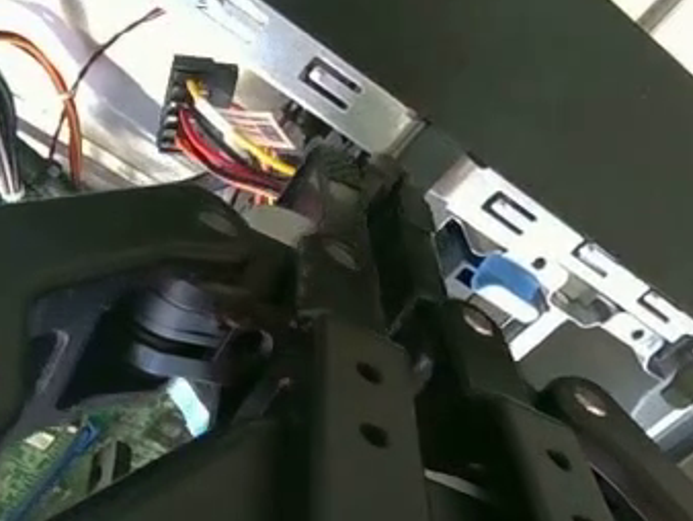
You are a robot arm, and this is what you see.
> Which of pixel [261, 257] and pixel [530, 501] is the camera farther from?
Probably pixel [261, 257].
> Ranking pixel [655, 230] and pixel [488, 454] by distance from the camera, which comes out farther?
Pixel [655, 230] lies farther out.
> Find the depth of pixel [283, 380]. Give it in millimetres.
Depth: 95 mm.
